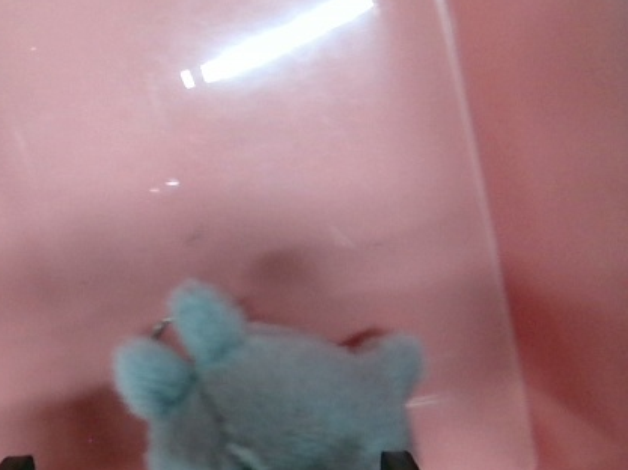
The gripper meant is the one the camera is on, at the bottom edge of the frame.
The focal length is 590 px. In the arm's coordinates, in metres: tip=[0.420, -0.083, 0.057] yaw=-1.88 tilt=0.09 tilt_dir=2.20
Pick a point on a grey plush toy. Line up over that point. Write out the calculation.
Grey plush toy: at (276, 419)
Going straight down, the gripper lands at: (209, 464)
Offset right in the image ≈ 0.018 m
Offset up in the image ≈ 0.011 m
Image right, in the arm's axes = (cos(yaw), sin(yaw)) = (cos(-1.88), sin(-1.88)) = (-0.304, -0.953)
Image up, in the arm's axes = (-sin(yaw), cos(yaw)) = (0.953, -0.304)
Move = offset right · image right + offset up · image up = 0.018 · (-0.304, -0.953) + 0.011 · (0.953, -0.304) = (0.005, -0.020) m
Goal = tip + move = (0.420, -0.083) + (0.005, -0.020) = (0.425, -0.103) m
Distance to move = √(0.005² + (-0.020)²) = 0.021 m
Already lined up (within 0.02 m)? 0.021 ≥ 0.02, so no
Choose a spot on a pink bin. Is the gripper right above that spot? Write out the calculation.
Pink bin: at (413, 110)
Going straight down, the gripper lands at: (209, 464)
Offset right in the image ≈ 0.066 m
Offset up in the image ≈ 0.100 m
Image right, in the arm's axes = (cos(yaw), sin(yaw)) = (cos(-1.88), sin(-1.88)) = (-0.304, -0.953)
Image up, in the arm's axes = (-sin(yaw), cos(yaw)) = (0.953, -0.304)
Move = offset right · image right + offset up · image up = 0.066 · (-0.304, -0.953) + 0.100 · (0.953, -0.304) = (0.075, -0.093) m
Goal = tip + move = (0.420, -0.083) + (0.075, -0.093) = (0.495, -0.176) m
Distance to move = √(0.075² + (-0.093)²) = 0.119 m
Lined up (within 0.02 m)? 0.119 ≥ 0.02, so no
